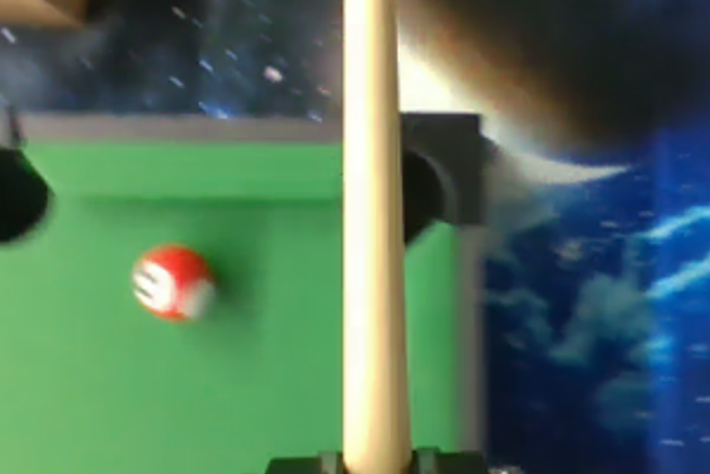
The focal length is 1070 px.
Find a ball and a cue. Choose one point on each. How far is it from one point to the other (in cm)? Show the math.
Ball: pixel (169, 276), depth ≈ 35.4 cm
Cue: pixel (375, 373), depth ≈ 16.9 cm
Offset across the image ≈ 7.2 cm
Depth offset = 35.4 − 16.9 = 18.5 cm
Total distance = √(offset across the image² + depth offset²) = √(7.2² + 18.5²) = 19.9 cm
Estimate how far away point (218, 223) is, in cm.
37.8
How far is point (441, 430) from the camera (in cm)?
35.4
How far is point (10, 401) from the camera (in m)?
0.378
